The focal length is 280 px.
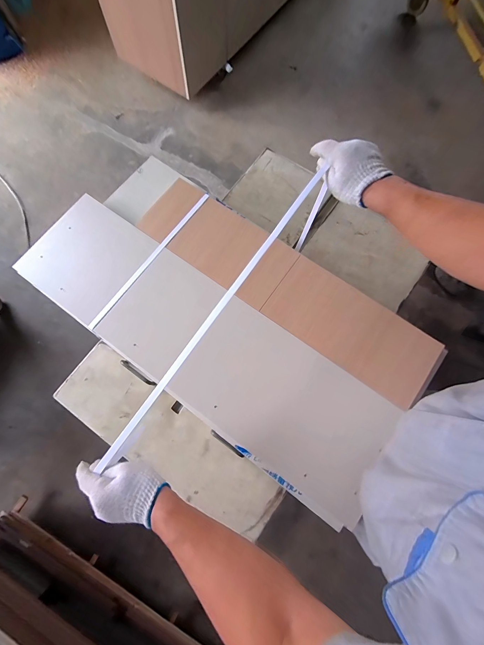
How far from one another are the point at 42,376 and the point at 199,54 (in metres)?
1.81

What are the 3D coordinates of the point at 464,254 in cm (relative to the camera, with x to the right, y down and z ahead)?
(31.3, -9.5, 39.9)

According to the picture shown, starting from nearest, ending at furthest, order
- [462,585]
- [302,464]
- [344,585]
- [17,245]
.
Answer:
1. [462,585]
2. [302,464]
3. [344,585]
4. [17,245]

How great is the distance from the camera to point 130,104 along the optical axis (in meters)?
1.68

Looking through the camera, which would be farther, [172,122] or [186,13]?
[172,122]

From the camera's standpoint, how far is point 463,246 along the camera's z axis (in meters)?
0.40

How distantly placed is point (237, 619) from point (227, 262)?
0.60m

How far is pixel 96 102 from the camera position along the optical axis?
1696 mm

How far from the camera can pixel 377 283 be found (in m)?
0.72

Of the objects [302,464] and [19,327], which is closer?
[302,464]

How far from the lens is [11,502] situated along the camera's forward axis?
1.27 meters

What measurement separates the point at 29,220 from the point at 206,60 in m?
1.29

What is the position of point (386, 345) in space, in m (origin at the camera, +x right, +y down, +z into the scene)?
(0.341, 0.056, 0.659)

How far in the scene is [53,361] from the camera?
4.361ft

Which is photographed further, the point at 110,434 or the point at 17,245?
the point at 17,245

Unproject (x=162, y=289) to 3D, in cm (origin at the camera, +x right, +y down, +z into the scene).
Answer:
(-18.5, -7.6, 65.6)

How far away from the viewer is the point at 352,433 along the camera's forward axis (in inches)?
21.87

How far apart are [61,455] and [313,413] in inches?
52.18

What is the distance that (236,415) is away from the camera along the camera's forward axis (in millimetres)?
573

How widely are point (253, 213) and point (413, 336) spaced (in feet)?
1.69

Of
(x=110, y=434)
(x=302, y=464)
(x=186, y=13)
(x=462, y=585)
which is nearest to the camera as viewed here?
(x=462, y=585)

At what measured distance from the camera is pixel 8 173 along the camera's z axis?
158.1 cm

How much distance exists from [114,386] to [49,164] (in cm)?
159.3
